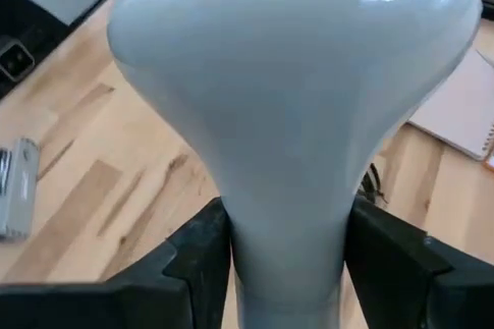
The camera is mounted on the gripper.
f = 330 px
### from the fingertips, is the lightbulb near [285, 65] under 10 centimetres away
Yes.

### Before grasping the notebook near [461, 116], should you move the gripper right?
Yes.

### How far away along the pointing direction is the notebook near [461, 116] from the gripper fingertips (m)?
About 0.348 metres.

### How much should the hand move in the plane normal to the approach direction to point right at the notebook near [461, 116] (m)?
Right: 0.278 metres, then down: 0.047 metres.

